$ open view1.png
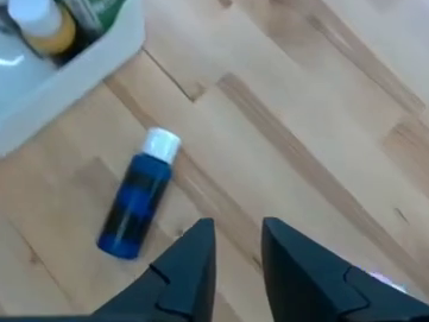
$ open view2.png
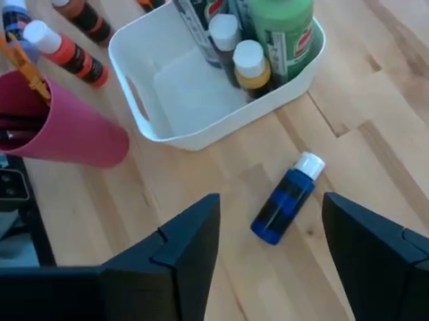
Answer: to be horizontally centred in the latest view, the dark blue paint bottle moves left.
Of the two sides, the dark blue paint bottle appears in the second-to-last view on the left.
